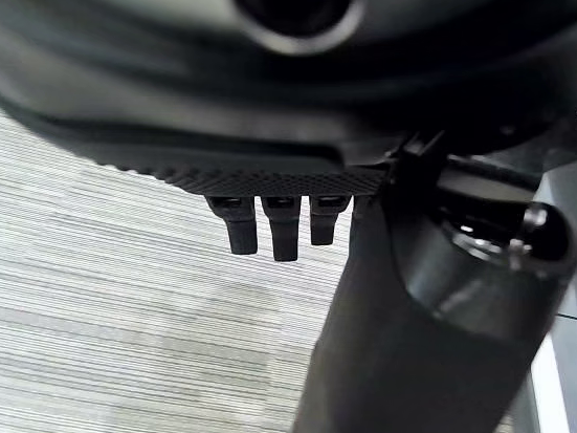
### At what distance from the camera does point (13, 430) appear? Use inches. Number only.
18.2

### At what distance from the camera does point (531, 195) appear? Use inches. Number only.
2.3

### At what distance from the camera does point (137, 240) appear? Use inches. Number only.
22.9

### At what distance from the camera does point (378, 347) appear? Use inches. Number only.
2.7

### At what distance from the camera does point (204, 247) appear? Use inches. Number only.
23.4

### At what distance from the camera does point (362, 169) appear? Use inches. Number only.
2.9

